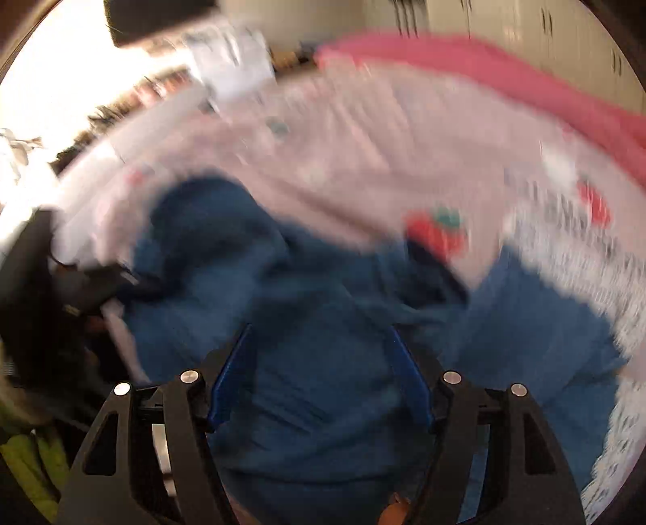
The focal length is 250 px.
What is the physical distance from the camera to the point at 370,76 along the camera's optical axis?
0.483 m

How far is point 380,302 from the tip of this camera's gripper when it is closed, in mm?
37

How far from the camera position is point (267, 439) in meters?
0.104

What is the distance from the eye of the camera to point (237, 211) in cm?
18.0

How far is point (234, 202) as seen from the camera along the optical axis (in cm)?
18.3

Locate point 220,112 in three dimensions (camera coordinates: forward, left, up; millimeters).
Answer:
(463, 235, 358)

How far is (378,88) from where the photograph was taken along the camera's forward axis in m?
0.418

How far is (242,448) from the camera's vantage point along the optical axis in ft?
0.331

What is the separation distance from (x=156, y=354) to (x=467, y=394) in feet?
0.600

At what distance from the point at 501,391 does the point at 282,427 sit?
0.103 metres

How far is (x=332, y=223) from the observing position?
20.8 cm

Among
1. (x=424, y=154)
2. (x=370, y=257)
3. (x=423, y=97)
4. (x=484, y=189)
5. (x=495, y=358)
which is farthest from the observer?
(x=423, y=97)

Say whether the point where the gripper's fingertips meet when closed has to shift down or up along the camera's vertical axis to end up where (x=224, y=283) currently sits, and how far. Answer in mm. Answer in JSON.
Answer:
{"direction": "up", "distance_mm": 25}

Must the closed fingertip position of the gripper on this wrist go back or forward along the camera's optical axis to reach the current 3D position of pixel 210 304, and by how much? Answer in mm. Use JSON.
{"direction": "forward", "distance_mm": 24}

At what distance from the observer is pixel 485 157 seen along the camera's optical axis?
0.784 ft

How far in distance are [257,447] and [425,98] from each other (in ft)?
1.801

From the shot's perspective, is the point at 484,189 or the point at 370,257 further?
the point at 484,189

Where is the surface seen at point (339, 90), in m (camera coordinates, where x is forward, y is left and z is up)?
(0.444, -0.041, 0.387)

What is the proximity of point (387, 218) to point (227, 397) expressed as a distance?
0.602ft

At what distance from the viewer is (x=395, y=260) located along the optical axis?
150 millimetres

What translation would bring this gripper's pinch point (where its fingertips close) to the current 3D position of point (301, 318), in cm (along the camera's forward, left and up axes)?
(0.6, 1.2, 0.8)

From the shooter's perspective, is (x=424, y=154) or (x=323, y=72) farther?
(x=323, y=72)

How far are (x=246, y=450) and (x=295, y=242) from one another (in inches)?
5.28

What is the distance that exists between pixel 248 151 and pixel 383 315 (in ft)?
1.004

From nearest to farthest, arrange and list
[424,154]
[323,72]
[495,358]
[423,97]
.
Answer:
[495,358] < [424,154] < [423,97] < [323,72]

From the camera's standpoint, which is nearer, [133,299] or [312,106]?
[133,299]

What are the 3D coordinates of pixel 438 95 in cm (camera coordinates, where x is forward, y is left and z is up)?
(36.8, -23.5, 34.1)
